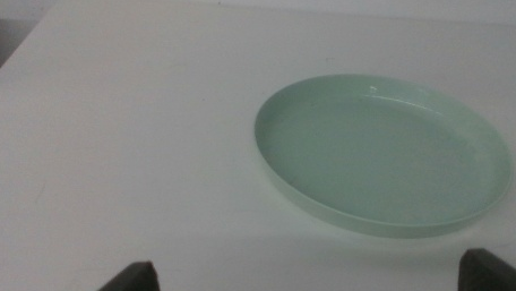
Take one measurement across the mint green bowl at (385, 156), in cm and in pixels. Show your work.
Actual size: about 18.2 cm
Endpoints: (254, 124), (507, 187)
Size in pixels = sqrt((507 - 254)^2 + (187 - 124)^2) = 261 px
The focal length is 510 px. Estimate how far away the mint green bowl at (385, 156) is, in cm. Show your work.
Depth = focal length * actual size / size in pixels = 510 * 18.2 / 261 = 35.6 cm
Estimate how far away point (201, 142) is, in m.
0.381
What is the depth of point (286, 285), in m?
0.280
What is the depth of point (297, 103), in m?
0.420
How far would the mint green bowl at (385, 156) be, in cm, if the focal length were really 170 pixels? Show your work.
Depth = focal length * actual size / size in pixels = 170 * 18.2 / 261 = 11.9 cm
